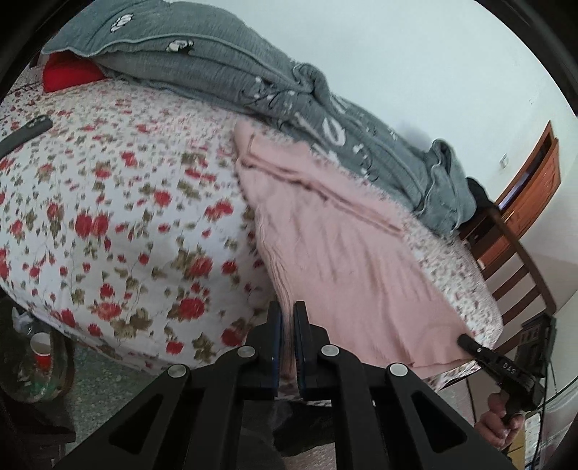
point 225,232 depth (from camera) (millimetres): 213
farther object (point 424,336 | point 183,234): point 424,336
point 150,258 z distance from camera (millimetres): 169
